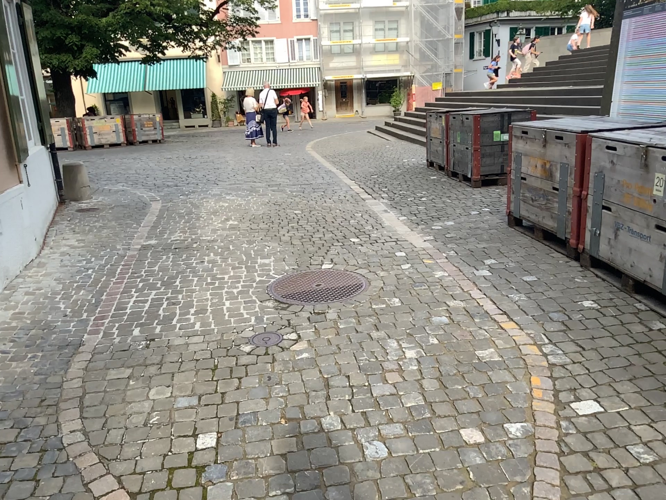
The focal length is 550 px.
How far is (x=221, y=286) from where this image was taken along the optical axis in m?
3.95

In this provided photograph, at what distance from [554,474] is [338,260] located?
261 cm

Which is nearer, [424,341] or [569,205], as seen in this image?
[424,341]

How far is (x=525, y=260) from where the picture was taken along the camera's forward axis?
421 centimetres

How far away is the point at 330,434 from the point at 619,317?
1927 millimetres

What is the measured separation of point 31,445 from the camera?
226 centimetres

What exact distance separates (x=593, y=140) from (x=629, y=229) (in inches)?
28.3

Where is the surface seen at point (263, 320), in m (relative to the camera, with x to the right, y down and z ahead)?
(-0.39, 0.43, 3.38)

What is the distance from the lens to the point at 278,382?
269 centimetres

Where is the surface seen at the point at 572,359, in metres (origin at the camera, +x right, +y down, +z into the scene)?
(1.22, 0.54, 2.75)

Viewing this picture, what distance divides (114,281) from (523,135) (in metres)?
3.53

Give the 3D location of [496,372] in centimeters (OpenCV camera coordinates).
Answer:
(82, 59, 268)

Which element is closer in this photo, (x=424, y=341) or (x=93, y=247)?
(x=424, y=341)

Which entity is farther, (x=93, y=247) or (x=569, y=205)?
(x=93, y=247)

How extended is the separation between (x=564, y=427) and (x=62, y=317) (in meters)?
2.94

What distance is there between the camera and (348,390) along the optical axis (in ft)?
8.52

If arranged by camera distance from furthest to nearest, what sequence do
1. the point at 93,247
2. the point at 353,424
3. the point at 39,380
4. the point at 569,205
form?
1. the point at 93,247
2. the point at 569,205
3. the point at 39,380
4. the point at 353,424

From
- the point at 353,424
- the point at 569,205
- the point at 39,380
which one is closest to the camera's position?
the point at 353,424

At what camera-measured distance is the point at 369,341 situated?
3061 mm

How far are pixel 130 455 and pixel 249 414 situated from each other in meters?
0.51

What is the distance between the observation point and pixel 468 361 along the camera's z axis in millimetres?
2787

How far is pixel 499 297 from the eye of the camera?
11.7ft

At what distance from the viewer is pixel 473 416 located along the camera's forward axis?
235 cm
